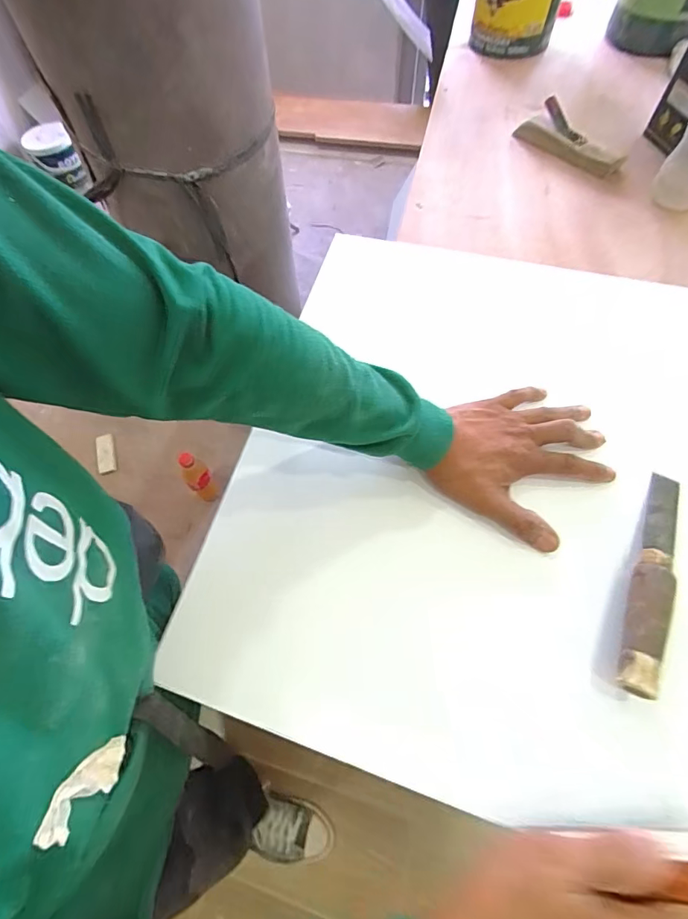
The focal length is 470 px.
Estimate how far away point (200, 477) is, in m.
0.980
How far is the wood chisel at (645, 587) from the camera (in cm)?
40.2
